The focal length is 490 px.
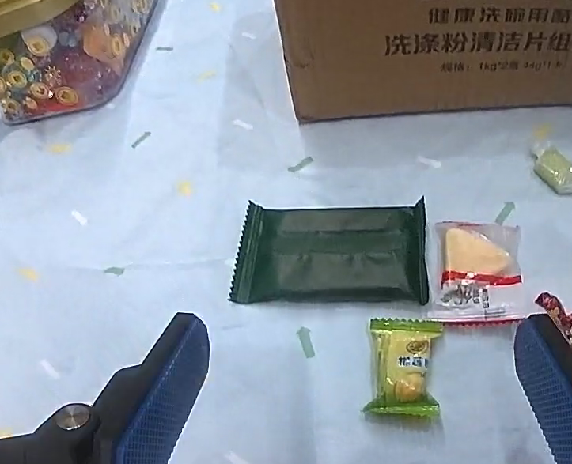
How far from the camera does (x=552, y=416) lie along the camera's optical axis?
8.3 centimetres

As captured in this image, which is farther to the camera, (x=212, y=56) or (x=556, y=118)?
(x=212, y=56)

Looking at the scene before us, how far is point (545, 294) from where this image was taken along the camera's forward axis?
0.198 meters

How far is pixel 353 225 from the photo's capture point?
0.231 metres

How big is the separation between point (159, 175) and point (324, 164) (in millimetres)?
99

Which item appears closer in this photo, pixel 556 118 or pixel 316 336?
pixel 316 336

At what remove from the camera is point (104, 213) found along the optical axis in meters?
0.276

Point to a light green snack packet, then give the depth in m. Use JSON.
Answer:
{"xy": [403, 367], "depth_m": 0.187}

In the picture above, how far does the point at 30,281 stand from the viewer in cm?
25.9

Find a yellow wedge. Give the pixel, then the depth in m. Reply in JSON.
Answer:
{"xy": [476, 262], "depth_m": 0.210}

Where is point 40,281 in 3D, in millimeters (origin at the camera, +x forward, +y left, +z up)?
(257, 144, -31)

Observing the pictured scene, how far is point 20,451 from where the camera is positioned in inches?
2.92

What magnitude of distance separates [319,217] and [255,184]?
0.048m

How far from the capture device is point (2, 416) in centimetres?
21.7

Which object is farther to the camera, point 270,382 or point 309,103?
point 309,103

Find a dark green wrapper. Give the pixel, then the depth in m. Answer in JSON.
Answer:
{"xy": [330, 250], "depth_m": 0.227}

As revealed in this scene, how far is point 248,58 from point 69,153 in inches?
5.61

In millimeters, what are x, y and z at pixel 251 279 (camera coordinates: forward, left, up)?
(230, 16, -22)

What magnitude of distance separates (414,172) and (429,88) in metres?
0.049

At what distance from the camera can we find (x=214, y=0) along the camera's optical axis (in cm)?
38.2

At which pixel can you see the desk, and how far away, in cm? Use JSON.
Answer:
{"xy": [67, 288], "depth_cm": 25.2}
